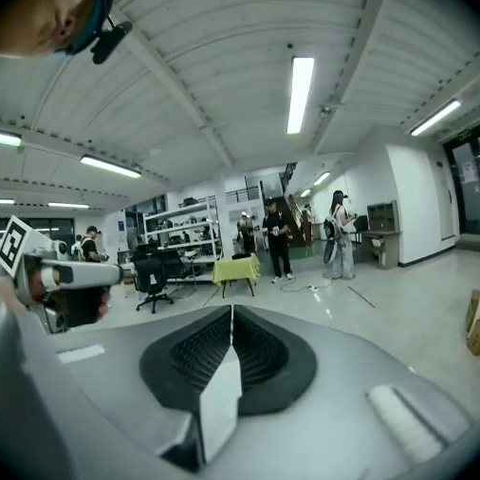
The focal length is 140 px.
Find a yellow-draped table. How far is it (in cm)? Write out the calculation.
Position in the image: (237, 267)
Opposite edges: (212, 276), (259, 274)
Size in the image = sqrt((259 - 212)^2 + (276 - 274)^2) = 47 px
Physical size ≈ 83.4 cm
Depth = focal length * physical size / size in the image = 140 * 83.4 / 47 = 248.4 cm
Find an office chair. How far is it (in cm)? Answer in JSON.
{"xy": [153, 280], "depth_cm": 229.8}
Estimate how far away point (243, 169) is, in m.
3.601
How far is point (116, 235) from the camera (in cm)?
586.9
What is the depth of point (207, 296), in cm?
272.9
